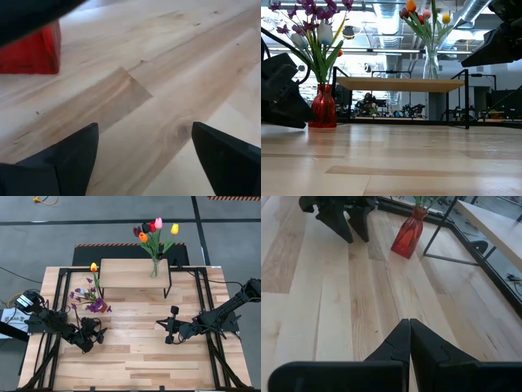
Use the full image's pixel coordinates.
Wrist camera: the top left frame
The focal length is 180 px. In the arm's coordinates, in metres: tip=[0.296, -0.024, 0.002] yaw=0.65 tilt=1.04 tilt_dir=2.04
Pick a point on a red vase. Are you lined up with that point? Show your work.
Red vase: pixel (27, 52)
Going straight down, the gripper lands at: (138, 141)
Offset right in the picture ≈ -0.084 m
Offset up in the picture ≈ 0.046 m
Picture right, in the arm's axes = (cos(yaw), sin(yaw)) = (cos(0.65), sin(0.65)) = (0.796, 0.605)
Picture up, in the arm's axes = (-sin(yaw), cos(yaw)) = (-0.605, 0.796)
Move = offset right * picture right + offset up * picture up = -0.084 * (0.796, 0.605) + 0.046 * (-0.605, 0.796) = (-0.095, -0.014) m
New position = tip + move = (0.296, -0.024) + (-0.095, -0.014) = (0.201, -0.038) m
Distance to move = sqrt((-0.095)^2 + (-0.014)^2) = 0.096 m
Lined up (within 0.02 m)? 0.096 >= 0.02, so no
